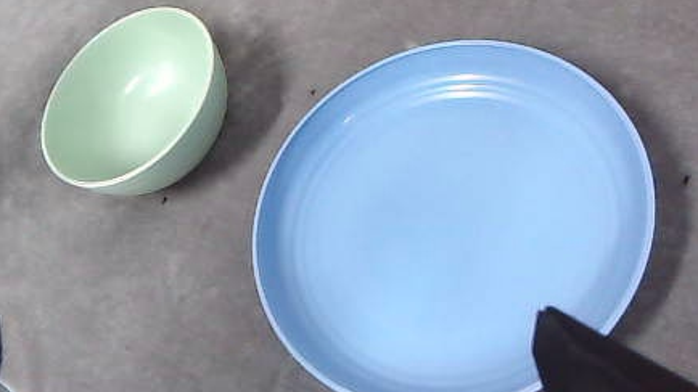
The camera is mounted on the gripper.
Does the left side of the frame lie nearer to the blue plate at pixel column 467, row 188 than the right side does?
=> No
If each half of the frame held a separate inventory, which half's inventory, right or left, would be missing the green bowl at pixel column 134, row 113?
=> Right
